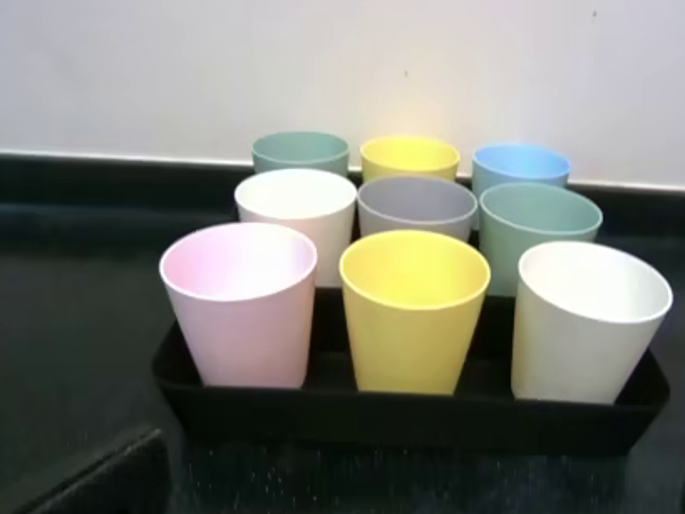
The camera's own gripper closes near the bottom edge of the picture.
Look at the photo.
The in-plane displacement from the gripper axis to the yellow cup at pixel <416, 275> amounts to 4 mm left and 50 mm down.
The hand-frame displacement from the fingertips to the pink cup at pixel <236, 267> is 101 mm left, 41 mm down and 197 mm forward.
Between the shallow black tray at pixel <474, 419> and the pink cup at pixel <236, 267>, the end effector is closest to the shallow black tray.
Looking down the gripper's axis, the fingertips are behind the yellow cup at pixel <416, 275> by 213 mm.
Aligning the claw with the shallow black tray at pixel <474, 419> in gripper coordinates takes 29 mm right and 101 mm down.
